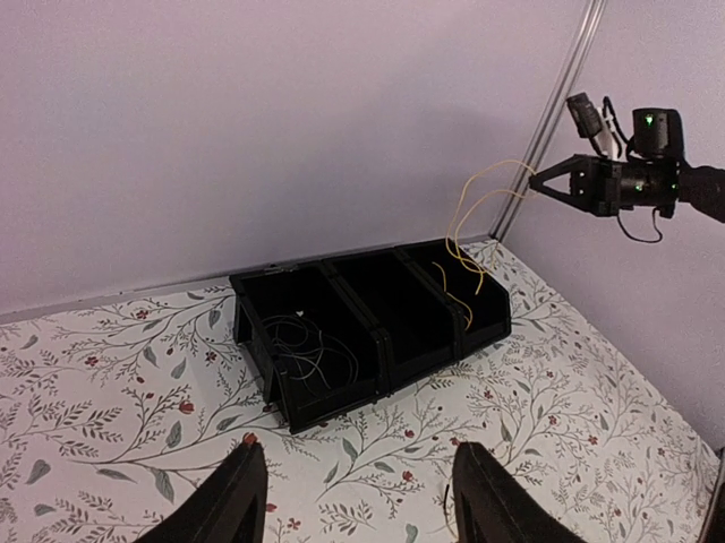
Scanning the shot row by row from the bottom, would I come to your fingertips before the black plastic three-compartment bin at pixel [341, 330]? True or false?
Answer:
True.
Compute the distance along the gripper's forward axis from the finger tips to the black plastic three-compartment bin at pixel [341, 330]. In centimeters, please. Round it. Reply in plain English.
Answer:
The remaining forward travel before the fingers are even with the black plastic three-compartment bin at pixel [341, 330] is 32 centimeters.
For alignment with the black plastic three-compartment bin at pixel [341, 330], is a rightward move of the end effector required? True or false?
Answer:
False.
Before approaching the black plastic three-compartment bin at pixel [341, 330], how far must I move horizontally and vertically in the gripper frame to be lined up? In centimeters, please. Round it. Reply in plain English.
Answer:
The in-plane displacement from the gripper axis to the black plastic three-compartment bin at pixel [341, 330] amounts to 2 centimeters to the left and 18 centimeters down.
